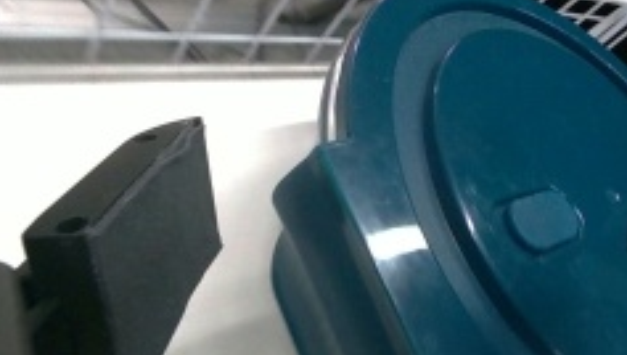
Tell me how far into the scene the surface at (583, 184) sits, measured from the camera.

Somewhere near 0.139 m.

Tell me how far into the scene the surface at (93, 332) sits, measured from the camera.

Somewhere near 0.069 m.

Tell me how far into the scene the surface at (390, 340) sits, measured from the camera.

Somewhere near 0.092 m.

